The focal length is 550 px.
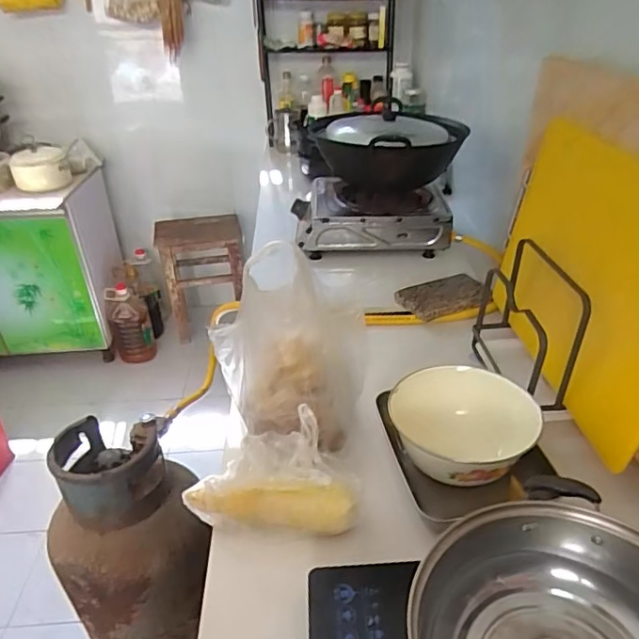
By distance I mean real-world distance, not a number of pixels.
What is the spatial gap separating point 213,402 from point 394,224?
1.158m

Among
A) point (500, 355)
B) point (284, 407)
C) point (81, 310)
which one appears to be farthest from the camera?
point (81, 310)

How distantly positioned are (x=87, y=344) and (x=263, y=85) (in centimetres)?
126.7

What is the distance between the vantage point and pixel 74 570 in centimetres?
102.3

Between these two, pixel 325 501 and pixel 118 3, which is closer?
pixel 325 501

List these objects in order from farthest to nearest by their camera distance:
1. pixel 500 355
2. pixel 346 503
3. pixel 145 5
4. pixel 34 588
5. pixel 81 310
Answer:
pixel 81 310 → pixel 145 5 → pixel 34 588 → pixel 500 355 → pixel 346 503

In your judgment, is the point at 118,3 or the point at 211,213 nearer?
the point at 118,3

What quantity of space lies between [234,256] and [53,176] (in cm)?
72.6

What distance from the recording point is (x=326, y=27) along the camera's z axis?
214.5 cm

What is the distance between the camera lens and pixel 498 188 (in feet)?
5.682

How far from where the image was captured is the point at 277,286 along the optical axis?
0.711 m

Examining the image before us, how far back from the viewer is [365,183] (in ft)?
4.336

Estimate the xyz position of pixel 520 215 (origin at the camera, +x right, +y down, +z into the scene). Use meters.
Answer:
(0.363, -0.185, 0.985)

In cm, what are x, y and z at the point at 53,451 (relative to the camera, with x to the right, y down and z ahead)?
(-50.3, 25.1, 105.6)

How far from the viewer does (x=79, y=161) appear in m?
2.145

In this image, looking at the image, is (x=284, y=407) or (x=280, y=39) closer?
(x=284, y=407)

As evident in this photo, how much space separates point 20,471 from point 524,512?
1.850m

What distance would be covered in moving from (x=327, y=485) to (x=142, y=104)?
2.214 m

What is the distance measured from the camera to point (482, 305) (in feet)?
3.312

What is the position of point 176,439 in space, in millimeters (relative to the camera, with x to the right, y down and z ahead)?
(-506, 430, 1960)

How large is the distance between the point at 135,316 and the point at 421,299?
151.3 centimetres

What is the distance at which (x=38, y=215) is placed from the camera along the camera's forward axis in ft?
6.403

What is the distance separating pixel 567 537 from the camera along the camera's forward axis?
528mm
